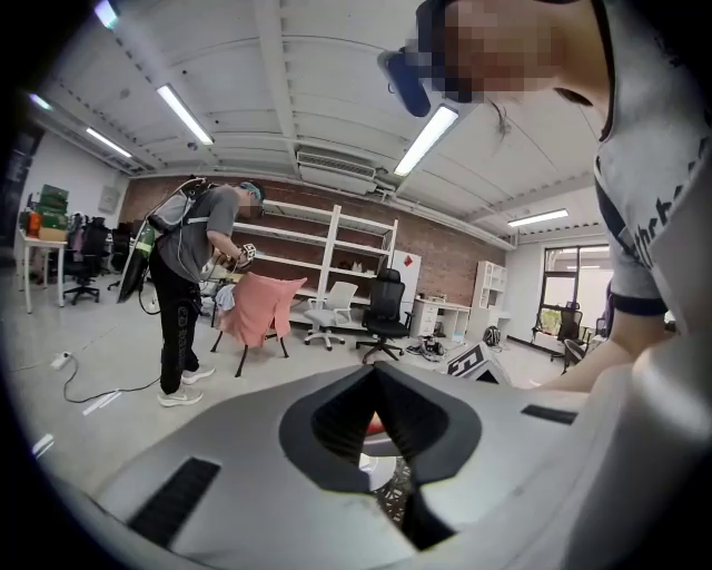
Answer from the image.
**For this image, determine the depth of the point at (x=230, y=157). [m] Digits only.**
2.17

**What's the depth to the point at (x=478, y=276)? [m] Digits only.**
3.62

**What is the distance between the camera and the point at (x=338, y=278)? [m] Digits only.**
2.87

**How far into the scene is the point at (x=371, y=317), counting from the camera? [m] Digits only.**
2.12

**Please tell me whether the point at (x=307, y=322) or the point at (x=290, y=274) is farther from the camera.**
point at (x=290, y=274)

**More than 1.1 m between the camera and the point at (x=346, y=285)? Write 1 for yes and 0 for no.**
1

